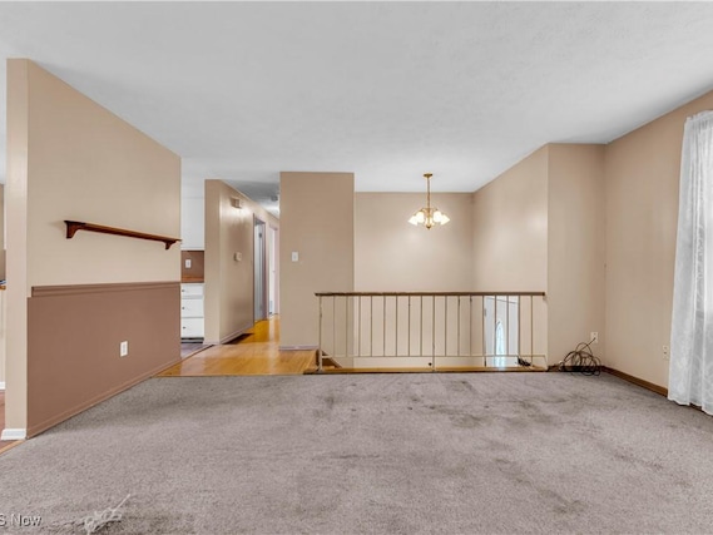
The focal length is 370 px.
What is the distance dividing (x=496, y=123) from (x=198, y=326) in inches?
209

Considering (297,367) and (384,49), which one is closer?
(384,49)

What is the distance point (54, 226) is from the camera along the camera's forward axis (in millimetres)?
2875

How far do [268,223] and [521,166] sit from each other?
6.40m

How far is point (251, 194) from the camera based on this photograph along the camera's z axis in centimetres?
705

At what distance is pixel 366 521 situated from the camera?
1.69m

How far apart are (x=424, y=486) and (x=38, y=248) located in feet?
10.1

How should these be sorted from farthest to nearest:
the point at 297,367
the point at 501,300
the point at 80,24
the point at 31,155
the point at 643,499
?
the point at 501,300
the point at 297,367
the point at 31,155
the point at 80,24
the point at 643,499

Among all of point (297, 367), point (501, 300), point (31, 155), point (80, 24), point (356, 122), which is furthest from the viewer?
point (501, 300)

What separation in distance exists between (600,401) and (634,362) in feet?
3.05

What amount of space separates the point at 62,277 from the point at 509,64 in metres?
3.72

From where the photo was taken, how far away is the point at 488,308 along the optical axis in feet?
21.4

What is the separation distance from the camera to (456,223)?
7101mm

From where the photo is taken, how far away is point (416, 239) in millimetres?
7110

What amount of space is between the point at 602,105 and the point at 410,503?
3.52 meters

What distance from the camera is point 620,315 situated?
12.8 ft

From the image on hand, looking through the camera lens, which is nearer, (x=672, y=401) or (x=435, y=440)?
(x=435, y=440)

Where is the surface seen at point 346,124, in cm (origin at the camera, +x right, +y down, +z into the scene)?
(-9, -143, 367)

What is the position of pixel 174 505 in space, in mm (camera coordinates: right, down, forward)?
(-899, 1183, 1857)

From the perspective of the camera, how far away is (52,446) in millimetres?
2521

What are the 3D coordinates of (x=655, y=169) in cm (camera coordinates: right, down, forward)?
(294, -96, 345)

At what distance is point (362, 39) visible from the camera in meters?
2.30

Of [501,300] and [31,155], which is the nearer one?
[31,155]
